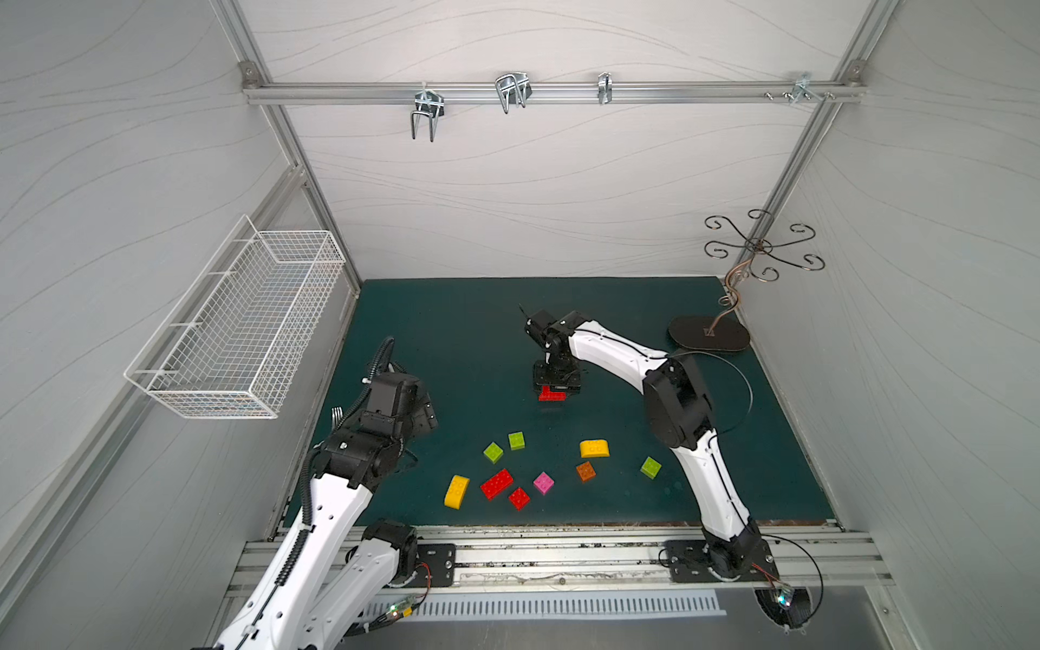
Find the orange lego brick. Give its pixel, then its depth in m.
(586, 470), 0.853 m
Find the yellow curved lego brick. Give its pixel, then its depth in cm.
(589, 448), 88.7 cm
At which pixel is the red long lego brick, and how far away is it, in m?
(494, 487), 0.826 m
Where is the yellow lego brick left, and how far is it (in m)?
(459, 485), 0.832 m
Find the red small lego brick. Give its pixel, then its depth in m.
(519, 498), 0.813 m
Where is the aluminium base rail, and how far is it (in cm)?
(565, 559), 76.3 cm
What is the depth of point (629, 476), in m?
0.86
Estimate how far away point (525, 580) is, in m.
0.74
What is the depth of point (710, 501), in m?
0.63
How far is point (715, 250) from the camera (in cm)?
85.1
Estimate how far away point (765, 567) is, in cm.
74.5
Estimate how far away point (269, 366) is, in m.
0.60
